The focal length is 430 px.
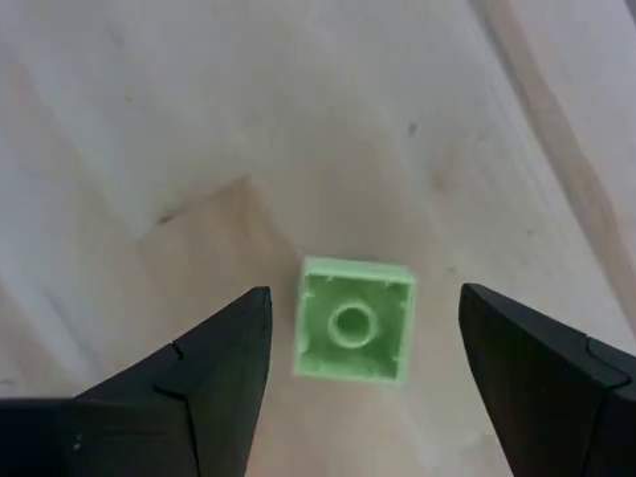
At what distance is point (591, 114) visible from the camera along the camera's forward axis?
0.443 feet

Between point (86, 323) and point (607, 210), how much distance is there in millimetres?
179

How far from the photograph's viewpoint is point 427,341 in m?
0.15

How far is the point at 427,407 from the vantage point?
0.15 m

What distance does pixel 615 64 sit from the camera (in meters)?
0.13

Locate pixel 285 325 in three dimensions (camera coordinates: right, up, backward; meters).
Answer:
(-0.011, -0.029, -0.147)

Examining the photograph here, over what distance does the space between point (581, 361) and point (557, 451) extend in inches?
0.66

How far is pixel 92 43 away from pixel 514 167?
14.0 centimetres

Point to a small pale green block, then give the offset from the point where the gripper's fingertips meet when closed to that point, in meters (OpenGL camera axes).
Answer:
(357, 322), offset (-0.003, -0.007, -0.017)

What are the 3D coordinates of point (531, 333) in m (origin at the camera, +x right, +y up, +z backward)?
(0.039, -0.017, -0.077)

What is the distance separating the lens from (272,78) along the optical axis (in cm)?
13.6

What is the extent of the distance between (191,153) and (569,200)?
0.12 m

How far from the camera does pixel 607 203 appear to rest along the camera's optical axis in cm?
13.9

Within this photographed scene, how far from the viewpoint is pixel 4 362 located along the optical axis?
0.15 meters

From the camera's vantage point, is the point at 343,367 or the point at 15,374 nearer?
the point at 343,367

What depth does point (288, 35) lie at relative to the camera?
13.4 centimetres

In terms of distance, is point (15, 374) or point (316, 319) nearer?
point (316, 319)
